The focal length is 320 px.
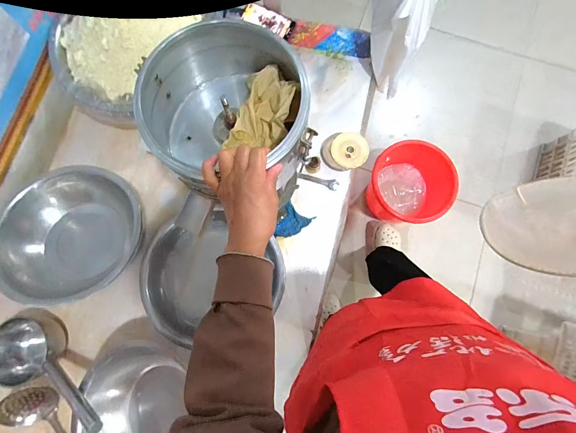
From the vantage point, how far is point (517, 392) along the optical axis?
22.9 centimetres

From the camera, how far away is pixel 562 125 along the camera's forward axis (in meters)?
1.370

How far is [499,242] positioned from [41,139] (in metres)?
1.073

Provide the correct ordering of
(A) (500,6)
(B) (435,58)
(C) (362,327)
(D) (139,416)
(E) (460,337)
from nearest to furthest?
(E) (460,337), (C) (362,327), (D) (139,416), (B) (435,58), (A) (500,6)

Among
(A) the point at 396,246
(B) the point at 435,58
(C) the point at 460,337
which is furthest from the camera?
(B) the point at 435,58

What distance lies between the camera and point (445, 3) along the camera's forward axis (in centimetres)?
190.7

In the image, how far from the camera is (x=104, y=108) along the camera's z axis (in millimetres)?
802

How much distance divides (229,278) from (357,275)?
101.8 cm

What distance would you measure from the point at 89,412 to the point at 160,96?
57.7cm

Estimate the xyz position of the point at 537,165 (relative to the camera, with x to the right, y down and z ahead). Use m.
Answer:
(1.109, -0.224, 1.404)

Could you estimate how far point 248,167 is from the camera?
397 millimetres

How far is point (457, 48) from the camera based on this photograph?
136.8 cm

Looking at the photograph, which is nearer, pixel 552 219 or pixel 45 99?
pixel 552 219

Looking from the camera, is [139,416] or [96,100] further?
[96,100]

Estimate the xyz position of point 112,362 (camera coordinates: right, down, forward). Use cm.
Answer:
(-37.0, 30.7, 66.6)

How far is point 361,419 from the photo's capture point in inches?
8.88

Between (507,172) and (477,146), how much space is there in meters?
0.175

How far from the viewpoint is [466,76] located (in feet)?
4.569

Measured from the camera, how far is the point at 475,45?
1.385 metres

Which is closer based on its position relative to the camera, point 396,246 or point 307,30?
point 307,30

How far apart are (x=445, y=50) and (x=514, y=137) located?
0.498 meters

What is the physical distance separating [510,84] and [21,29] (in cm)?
175.7

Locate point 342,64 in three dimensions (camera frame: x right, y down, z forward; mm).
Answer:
(158, -438, 915)
